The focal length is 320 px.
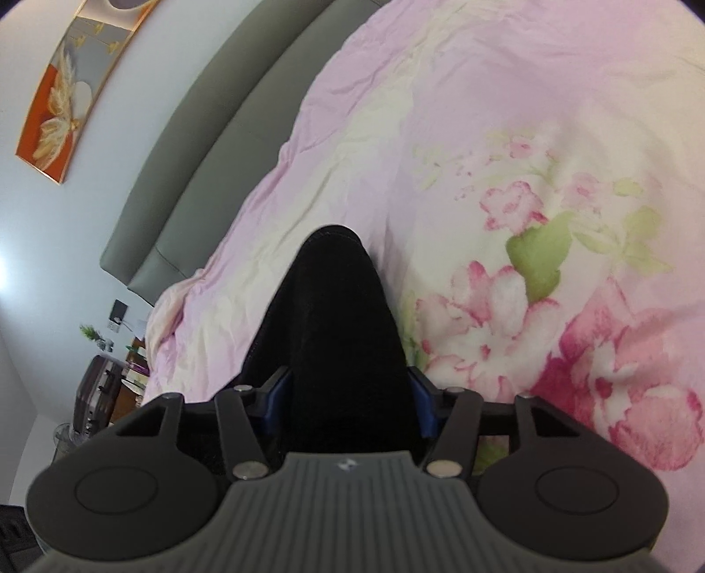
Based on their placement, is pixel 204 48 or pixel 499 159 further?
pixel 204 48

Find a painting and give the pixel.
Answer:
[66,97]

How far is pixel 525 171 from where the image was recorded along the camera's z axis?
165 millimetres

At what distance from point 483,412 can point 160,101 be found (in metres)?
1.52

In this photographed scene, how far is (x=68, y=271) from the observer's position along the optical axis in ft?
4.49

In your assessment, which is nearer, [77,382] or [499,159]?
[499,159]

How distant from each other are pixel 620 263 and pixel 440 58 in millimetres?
405

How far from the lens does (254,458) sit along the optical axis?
6.0 cm

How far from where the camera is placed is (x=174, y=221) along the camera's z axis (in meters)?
1.22

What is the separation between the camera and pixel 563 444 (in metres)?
0.06

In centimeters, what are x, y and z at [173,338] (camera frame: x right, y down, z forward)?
(-58.9, 14.9, 99.5)

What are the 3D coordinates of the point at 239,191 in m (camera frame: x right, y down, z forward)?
(-0.413, -0.388, 1.162)

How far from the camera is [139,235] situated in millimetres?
1251

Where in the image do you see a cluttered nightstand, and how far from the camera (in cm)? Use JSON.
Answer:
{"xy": [125, 403], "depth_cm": 164.5}

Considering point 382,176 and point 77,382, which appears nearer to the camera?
point 382,176

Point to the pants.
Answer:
(339,318)

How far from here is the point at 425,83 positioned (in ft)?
1.15

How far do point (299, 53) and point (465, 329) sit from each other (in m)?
1.20

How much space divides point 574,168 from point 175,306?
45.52 inches

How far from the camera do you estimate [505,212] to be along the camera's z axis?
161mm
